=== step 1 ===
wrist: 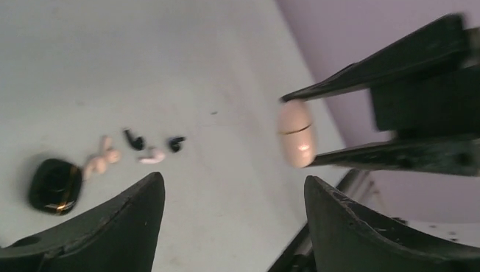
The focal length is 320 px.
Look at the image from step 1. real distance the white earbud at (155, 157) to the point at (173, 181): 4 cm
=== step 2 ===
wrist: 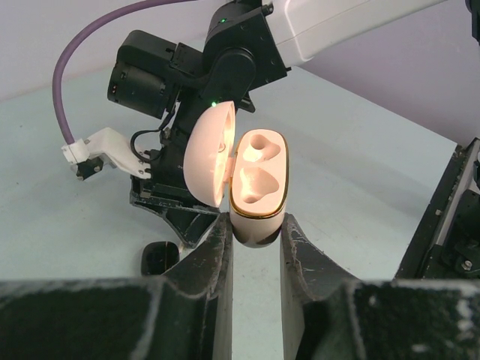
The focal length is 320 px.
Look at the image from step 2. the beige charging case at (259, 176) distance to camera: 13 cm
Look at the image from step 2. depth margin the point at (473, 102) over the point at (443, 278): 23 cm
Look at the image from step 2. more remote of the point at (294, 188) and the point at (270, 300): the point at (294, 188)
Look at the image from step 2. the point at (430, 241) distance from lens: 48 cm
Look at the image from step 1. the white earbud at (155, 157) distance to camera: 39 cm
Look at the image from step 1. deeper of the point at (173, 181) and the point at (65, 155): the point at (173, 181)
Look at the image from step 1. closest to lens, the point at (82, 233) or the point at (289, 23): the point at (82, 233)
